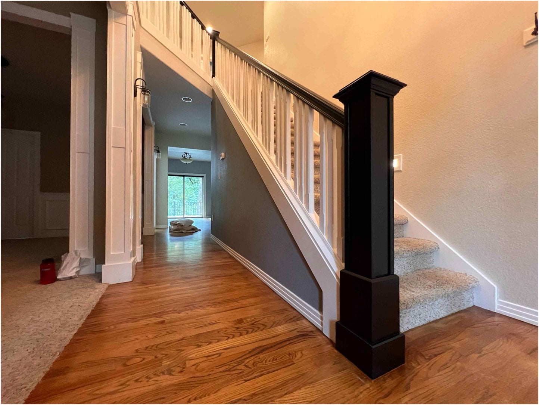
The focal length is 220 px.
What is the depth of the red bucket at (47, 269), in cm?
158.6
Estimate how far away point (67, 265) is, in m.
1.689
